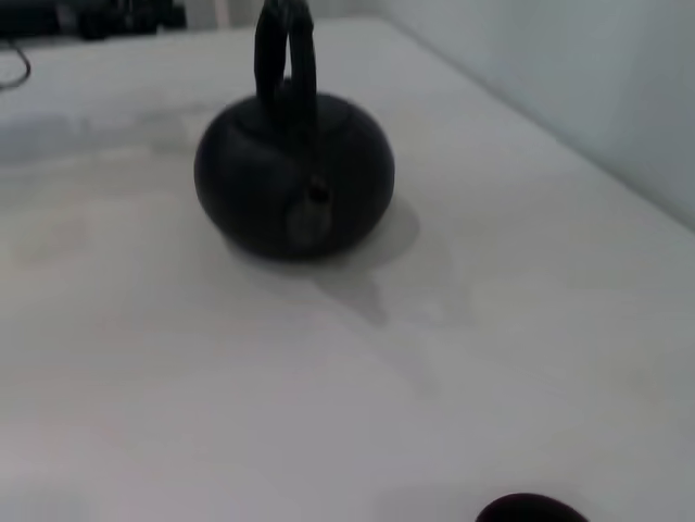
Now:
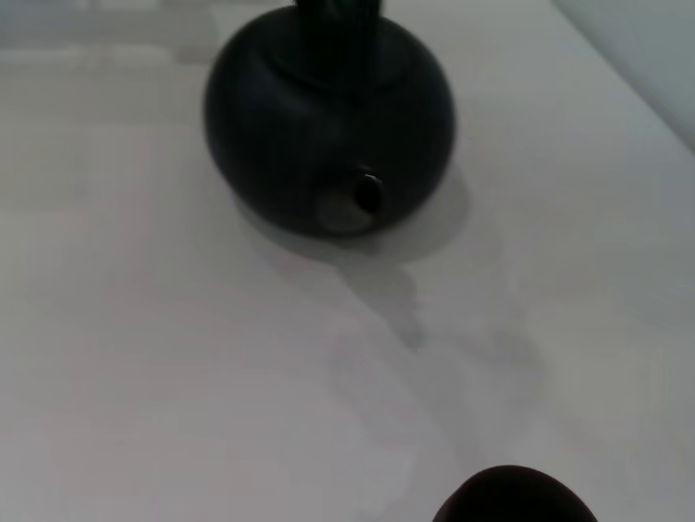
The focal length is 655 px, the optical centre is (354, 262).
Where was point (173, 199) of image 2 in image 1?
[178, 250]
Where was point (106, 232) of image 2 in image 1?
[128, 277]
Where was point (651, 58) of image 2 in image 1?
[554, 106]
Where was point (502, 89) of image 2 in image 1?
[438, 146]
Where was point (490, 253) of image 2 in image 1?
[437, 258]
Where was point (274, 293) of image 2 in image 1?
[264, 303]
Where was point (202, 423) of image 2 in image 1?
[214, 394]
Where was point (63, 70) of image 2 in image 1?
[84, 174]
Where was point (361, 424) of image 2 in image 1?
[341, 382]
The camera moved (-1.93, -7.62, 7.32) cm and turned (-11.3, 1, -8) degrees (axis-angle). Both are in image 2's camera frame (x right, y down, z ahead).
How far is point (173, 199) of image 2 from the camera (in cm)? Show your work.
In image 1: (178, 250)
Lens distortion: small
Corrected for the turn = (178, 250) rotated by (11.3, -1, 8) degrees = (173, 92)
Shift in y = 92 - 199 = -107 px
Pixels from centre = 92 - 262 = -170 px
Depth = (focal length × move down - pixels from centre × move ahead) / shift = (655 × (-7.62) - (-170) × 7.32) / (-107) = (-4991.1 - (-1244.4)) / (-107) = -3746.7 / (-107) = 35.0 cm
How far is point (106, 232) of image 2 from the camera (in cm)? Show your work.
In image 1: (128, 277)
Lens distortion: small
Corrected for the turn = (128, 277) rotated by (11.3, -1, 8) degrees = (120, 113)
Shift in y = 113 - 232 = -119 px
Pixels from centre = 113 - 262 = -149 px
Depth = (focal length × move down - pixels from centre × move ahead) / shift = (655 × (-7.62) - (-149) × 7.32) / (-119) = (-4991.1 - (-1090.68)) / (-119) = -3900.42 / (-119) = 32.8 cm
